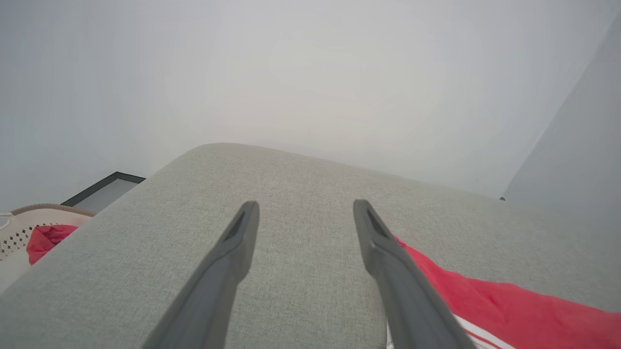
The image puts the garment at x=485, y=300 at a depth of 237mm.
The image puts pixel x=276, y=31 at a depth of 615mm.
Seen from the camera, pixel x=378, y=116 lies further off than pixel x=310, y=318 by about 478mm.
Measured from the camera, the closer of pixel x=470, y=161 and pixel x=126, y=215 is pixel x=126, y=215.
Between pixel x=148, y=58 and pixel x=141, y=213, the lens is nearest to pixel x=141, y=213.
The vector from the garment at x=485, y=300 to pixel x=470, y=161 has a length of 621mm.
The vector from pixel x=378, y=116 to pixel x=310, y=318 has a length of 598mm.
